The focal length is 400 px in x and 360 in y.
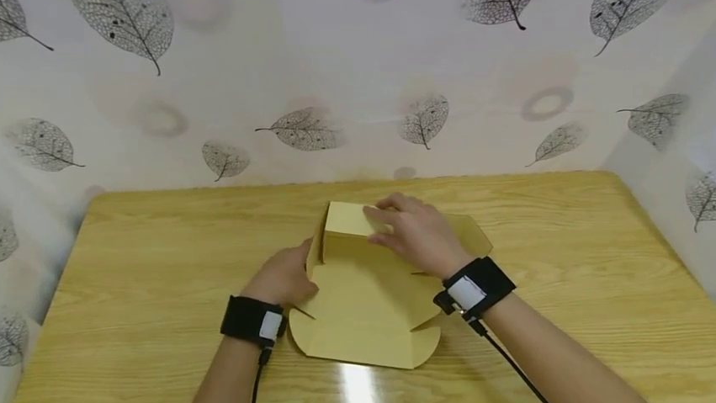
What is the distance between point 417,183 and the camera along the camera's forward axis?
761mm

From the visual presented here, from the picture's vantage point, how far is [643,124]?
70.8 centimetres

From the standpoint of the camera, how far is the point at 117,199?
0.681 m

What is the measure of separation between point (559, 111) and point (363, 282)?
16.95 inches

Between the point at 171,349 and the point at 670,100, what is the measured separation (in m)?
0.855

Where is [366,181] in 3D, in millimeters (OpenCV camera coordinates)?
(14, -41, 756)

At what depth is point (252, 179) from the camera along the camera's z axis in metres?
0.727

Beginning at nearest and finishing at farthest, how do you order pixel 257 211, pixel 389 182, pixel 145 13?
pixel 145 13 → pixel 257 211 → pixel 389 182

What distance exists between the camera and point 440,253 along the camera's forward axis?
471mm

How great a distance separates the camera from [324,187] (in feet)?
2.443

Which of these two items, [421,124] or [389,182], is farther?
[389,182]

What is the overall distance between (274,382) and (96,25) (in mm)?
519

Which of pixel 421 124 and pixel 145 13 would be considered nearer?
pixel 145 13

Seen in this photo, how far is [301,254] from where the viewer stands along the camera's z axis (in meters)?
0.538

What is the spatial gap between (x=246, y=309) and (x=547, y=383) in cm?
33.1

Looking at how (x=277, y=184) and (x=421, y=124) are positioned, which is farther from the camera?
(x=277, y=184)

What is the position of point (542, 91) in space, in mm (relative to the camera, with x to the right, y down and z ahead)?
(278, -184, 632)

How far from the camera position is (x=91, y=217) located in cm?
65.2

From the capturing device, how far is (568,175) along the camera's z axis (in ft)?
2.597

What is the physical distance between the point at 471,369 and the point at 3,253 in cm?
64.2

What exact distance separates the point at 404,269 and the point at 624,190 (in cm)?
45.7

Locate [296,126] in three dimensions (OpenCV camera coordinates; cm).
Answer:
(-9.6, -12.9, 61.5)

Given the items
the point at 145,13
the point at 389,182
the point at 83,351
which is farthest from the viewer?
the point at 389,182
